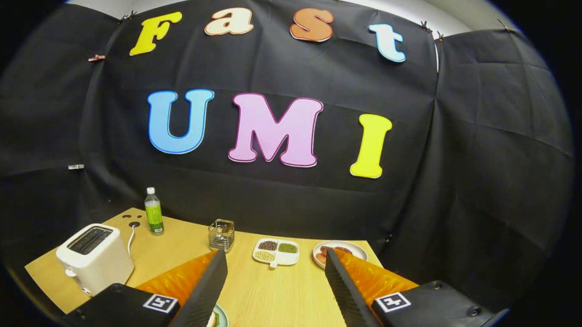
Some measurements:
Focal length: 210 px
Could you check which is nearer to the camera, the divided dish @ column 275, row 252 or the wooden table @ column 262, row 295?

The wooden table is nearer.

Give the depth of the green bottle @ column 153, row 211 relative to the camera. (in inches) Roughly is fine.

Looks like 24 in.

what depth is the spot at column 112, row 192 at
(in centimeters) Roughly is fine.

Around 74 cm.

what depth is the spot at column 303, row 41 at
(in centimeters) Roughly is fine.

It's about 71 cm away.

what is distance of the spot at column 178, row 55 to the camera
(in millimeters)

Roughly 691 mm.

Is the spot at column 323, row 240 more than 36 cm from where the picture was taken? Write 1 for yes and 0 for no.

1

